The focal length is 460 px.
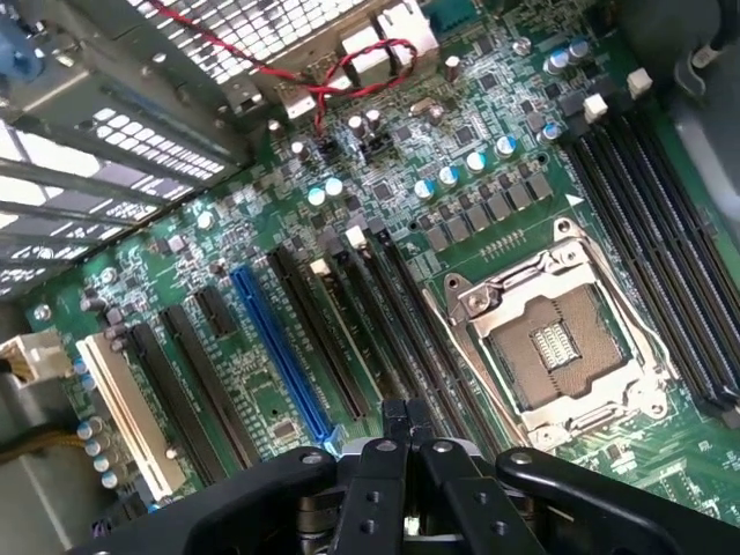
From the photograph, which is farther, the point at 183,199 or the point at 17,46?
the point at 183,199

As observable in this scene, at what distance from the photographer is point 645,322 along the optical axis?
207 mm

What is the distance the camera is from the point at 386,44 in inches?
7.17

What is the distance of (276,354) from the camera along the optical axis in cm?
21.3

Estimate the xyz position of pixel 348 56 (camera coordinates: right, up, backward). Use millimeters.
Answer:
(-8, 92, -184)

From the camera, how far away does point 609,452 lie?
209 millimetres

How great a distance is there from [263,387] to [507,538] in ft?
0.559

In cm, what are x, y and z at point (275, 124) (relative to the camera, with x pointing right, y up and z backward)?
(-4.2, 7.2, -20.6)

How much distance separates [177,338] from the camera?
217 millimetres

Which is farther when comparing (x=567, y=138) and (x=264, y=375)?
(x=264, y=375)

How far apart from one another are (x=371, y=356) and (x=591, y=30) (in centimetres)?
18.0

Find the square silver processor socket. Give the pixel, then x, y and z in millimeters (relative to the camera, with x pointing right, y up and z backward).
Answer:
(555,348), at (86, -30, -209)

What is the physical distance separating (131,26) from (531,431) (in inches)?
8.54

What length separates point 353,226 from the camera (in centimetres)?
21.0

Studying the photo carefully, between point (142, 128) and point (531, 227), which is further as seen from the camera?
point (531, 227)

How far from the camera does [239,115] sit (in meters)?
0.196

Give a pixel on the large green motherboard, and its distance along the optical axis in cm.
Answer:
(486, 221), 20.6 cm

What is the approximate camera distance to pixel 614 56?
0.669 feet

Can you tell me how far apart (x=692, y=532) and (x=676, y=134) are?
18.7 cm
